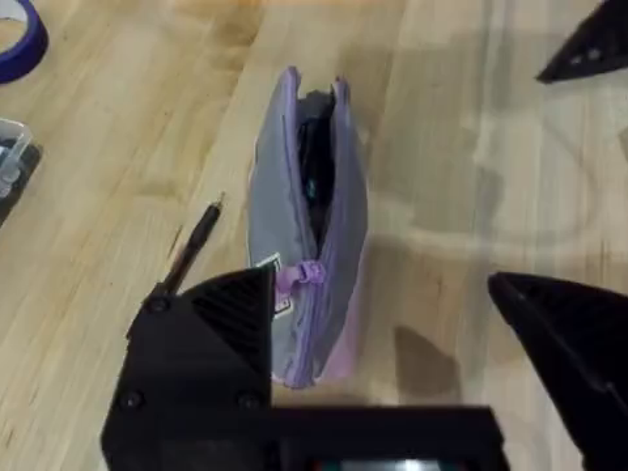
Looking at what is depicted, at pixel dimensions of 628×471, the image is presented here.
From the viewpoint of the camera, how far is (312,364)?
0.297 metres

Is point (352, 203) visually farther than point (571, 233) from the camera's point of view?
No

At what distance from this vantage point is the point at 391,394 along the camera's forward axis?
0.341m

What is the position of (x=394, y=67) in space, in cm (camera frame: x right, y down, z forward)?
(7.7, -16.2, 46.8)

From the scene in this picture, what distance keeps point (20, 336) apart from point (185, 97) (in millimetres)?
244

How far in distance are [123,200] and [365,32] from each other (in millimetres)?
290

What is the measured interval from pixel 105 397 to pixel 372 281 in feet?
0.694

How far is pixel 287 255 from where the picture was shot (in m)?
0.285

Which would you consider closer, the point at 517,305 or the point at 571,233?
the point at 517,305

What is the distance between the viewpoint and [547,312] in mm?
174

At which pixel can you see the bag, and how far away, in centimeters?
(306,249), 28.0 centimeters

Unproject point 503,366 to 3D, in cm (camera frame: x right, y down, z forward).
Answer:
(13.7, 9.6, 35.9)

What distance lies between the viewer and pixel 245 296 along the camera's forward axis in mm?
146

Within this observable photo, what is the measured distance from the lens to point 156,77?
0.438 m

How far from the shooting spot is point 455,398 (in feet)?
1.134

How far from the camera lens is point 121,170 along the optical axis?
1.289ft

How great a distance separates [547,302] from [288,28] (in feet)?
1.295

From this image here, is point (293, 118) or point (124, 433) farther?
point (293, 118)
